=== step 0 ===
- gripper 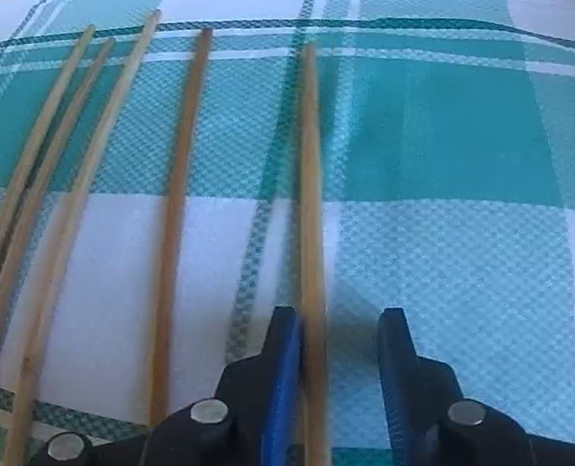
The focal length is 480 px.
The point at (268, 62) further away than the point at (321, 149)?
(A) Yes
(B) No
A
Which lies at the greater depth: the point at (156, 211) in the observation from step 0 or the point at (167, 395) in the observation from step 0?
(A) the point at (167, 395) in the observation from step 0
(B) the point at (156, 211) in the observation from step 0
B
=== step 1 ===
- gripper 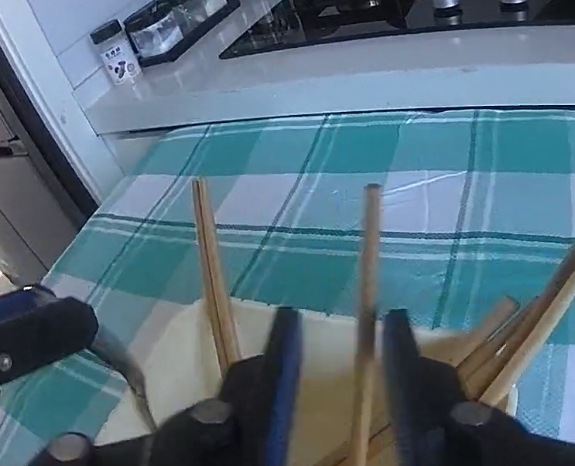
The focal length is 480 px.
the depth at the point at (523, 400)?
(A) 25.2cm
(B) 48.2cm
A
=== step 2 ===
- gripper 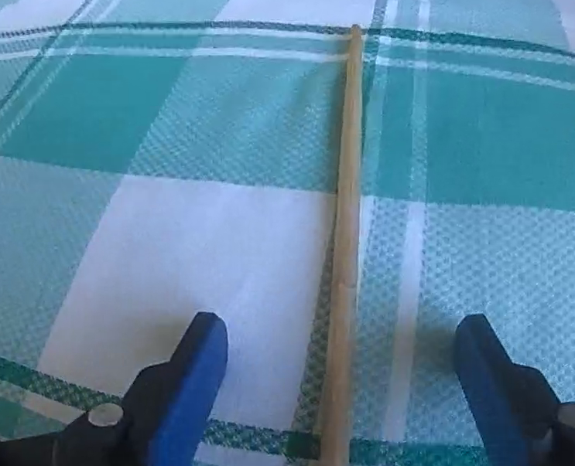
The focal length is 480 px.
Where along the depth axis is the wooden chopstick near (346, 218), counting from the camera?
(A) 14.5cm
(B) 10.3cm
A
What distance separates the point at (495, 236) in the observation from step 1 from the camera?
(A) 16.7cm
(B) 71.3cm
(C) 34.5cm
C
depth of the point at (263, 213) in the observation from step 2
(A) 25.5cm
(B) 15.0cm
B
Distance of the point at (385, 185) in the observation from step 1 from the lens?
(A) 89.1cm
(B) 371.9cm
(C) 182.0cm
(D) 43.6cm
D
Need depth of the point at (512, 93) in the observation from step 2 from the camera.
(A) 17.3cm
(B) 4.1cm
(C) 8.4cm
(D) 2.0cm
A
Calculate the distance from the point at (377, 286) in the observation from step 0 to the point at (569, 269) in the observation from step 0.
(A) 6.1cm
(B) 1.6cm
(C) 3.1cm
A
